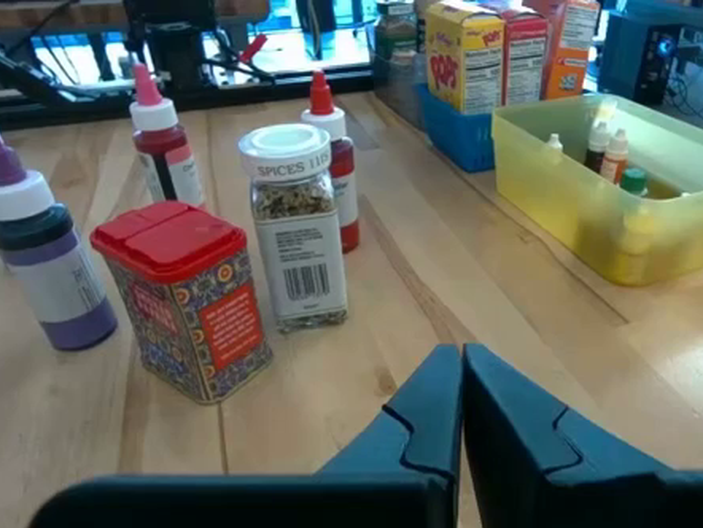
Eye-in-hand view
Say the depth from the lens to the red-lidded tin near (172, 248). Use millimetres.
222 millimeters
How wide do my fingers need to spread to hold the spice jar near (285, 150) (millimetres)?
41 millimeters
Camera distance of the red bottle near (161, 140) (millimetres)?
345 millimeters
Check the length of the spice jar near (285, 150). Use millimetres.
112 millimeters
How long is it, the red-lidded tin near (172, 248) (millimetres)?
99 millimeters
